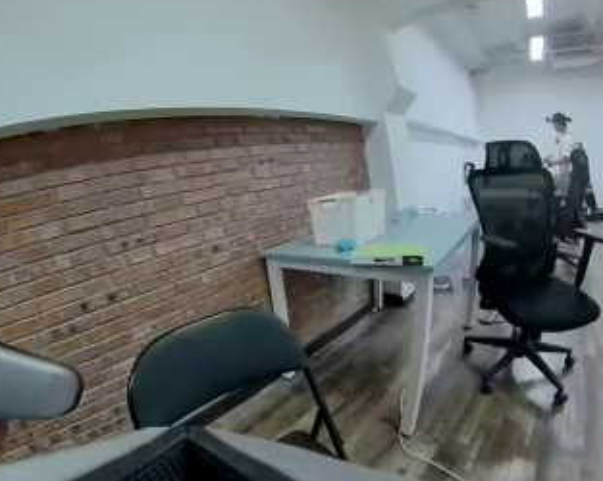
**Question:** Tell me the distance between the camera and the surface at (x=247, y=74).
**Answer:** roughly 1.25 metres

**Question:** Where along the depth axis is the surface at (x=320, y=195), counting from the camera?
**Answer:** roughly 1.87 metres

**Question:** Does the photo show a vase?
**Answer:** nope

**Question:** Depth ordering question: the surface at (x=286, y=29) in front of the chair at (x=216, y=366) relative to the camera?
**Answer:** nope

